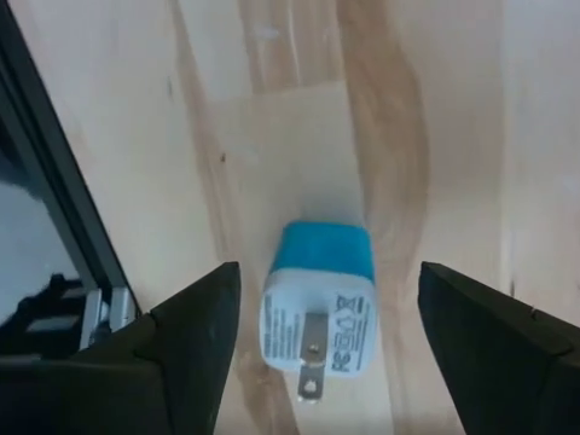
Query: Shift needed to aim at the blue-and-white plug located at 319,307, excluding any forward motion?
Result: Left 0.5 centimetres, down 0.4 centimetres.
